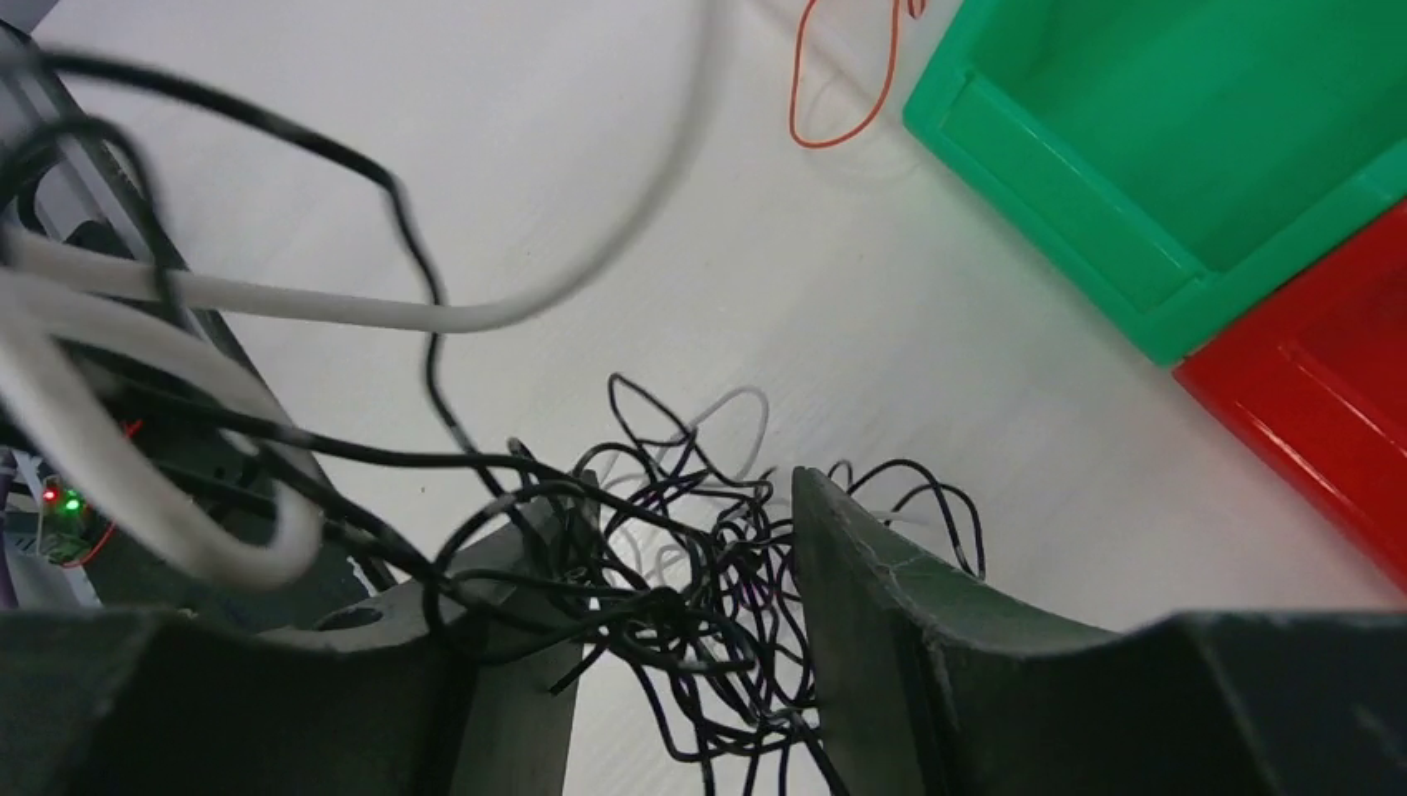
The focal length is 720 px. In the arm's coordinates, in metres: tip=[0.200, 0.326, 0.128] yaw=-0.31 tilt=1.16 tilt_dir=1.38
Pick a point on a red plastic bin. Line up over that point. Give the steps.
Red plastic bin: at (1296, 377)
Going straight down, the gripper lands at: (785, 525)
Error right in the image ≈ 0.142 m
Error up in the image ≈ 0.031 m
Image right, in the arm's axes = (cos(yaw), sin(yaw)) = (cos(-0.31), sin(-0.31)) = (0.952, -0.305)
Image up, in the arm's axes = (-sin(yaw), cos(yaw)) = (0.305, 0.952)
Move = error right * image right + error up * image up = 0.142 * (0.952, -0.305) + 0.031 * (0.305, 0.952) = (0.145, -0.014) m
Target = tip + move = (0.200, 0.326) + (0.145, -0.014) = (0.345, 0.312) m
Distance to move = sqrt(0.145^2 + (-0.014)^2) = 0.146 m
Lined up already (within 0.02 m)? 0.146 >= 0.02, so no
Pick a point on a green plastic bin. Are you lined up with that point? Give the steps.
Green plastic bin: at (1175, 131)
Going straight down, the gripper lands at: (785, 525)
Error right in the image ≈ 0.143 m
Error up in the image ≈ 0.132 m
Image right, in the arm's axes = (cos(yaw), sin(yaw)) = (cos(-0.31), sin(-0.31)) = (0.952, -0.305)
Image up, in the arm's axes = (-sin(yaw), cos(yaw)) = (0.305, 0.952)
Move = error right * image right + error up * image up = 0.143 * (0.952, -0.305) + 0.132 * (0.305, 0.952) = (0.176, 0.082) m
Target = tip + move = (0.200, 0.326) + (0.176, 0.082) = (0.376, 0.408) m
Distance to move = sqrt(0.176^2 + 0.082^2) = 0.194 m
Lined up (within 0.02 m)? 0.194 >= 0.02, so no
